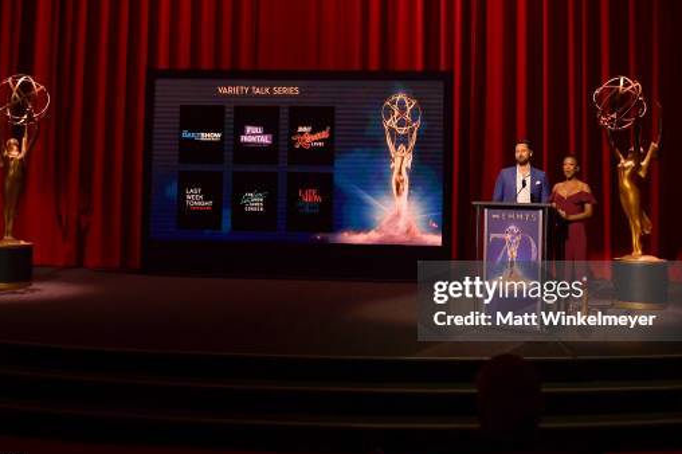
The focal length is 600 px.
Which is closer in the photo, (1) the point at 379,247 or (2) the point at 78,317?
(2) the point at 78,317

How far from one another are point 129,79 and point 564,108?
512 centimetres

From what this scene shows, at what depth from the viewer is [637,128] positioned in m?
5.35

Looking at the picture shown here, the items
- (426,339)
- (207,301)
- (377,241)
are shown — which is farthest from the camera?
(377,241)

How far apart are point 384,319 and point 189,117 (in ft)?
11.1

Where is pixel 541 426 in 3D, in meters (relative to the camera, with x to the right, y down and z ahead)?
(1.04, 1.03, 3.13)

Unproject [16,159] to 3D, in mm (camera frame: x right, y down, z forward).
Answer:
(-2993, -627, 5556)

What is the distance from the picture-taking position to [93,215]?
23.6 ft

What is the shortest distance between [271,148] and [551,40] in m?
3.40

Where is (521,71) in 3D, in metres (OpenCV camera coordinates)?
(2.05, -1.76, 6.78)

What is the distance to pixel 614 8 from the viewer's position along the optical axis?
6741 millimetres

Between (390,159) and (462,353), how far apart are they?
321cm

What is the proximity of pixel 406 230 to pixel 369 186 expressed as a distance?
0.60m

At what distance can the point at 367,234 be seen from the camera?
20.7 feet

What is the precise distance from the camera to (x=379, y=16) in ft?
22.6

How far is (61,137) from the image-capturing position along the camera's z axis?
7210 millimetres

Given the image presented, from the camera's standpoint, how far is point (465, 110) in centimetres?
684

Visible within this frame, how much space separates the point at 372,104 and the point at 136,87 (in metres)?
2.91

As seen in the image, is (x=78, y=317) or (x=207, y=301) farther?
(x=207, y=301)

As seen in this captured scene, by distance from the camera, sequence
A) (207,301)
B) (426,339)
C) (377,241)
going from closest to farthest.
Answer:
(426,339), (207,301), (377,241)

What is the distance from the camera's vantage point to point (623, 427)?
313 cm

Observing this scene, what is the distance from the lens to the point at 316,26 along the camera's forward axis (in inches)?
274

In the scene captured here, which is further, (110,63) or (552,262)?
(110,63)
